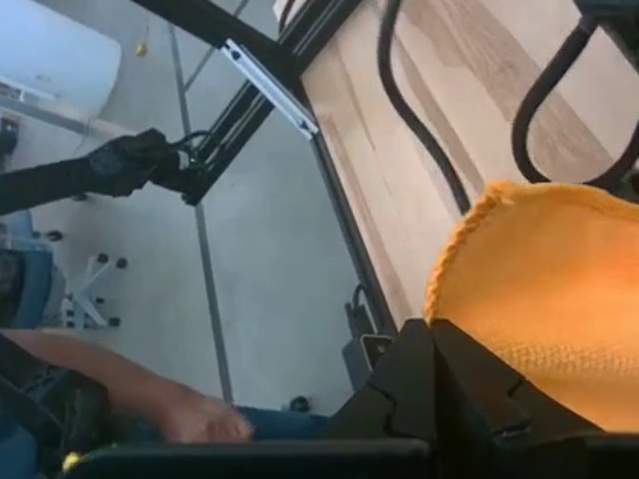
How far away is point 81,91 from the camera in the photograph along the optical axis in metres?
4.22

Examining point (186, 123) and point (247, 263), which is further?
point (186, 123)

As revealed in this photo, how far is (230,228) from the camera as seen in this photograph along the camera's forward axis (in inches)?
94.56

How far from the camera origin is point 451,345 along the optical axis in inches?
3.41

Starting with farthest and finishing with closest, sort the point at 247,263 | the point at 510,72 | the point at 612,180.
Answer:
the point at 247,263 → the point at 510,72 → the point at 612,180

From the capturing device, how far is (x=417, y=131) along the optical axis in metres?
0.49

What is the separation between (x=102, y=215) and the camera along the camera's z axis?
12.540 feet

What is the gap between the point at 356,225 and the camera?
0.54 metres

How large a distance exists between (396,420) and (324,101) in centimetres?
60.5

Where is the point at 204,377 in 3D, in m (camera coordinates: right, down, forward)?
(-0.510, 0.625, 2.280)

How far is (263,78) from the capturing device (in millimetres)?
632

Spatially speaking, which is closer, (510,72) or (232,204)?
(510,72)

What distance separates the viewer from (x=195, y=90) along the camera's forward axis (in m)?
3.04

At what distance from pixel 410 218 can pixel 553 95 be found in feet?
0.55

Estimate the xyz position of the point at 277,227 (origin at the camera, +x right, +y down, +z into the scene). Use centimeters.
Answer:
(-16.8, -5.0, 211.1)

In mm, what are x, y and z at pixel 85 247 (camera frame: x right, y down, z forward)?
(-1735, 60, 3913)

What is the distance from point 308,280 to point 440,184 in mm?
1449

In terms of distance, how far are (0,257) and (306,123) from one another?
2932 mm

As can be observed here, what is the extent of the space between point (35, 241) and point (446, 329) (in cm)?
413.3

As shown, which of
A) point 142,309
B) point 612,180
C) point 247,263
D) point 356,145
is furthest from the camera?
point 142,309

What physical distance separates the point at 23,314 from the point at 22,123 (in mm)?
2362

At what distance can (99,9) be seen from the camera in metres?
4.96

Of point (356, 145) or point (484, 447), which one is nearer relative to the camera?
point (484, 447)
